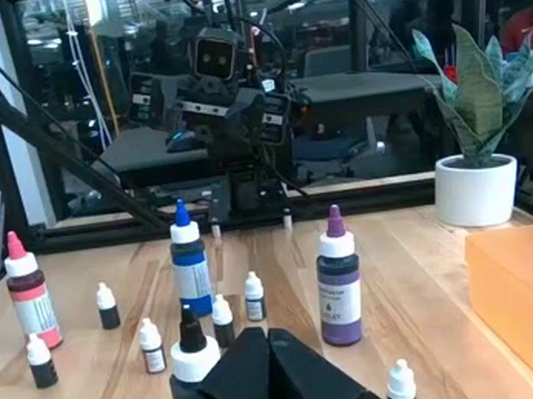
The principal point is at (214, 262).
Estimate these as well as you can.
- What is the position of the bottle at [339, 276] expressed in the camera frame? Axes: x right, y down, z forward. Answer in centimeters.
= (9.7, 1.2, 40.5)
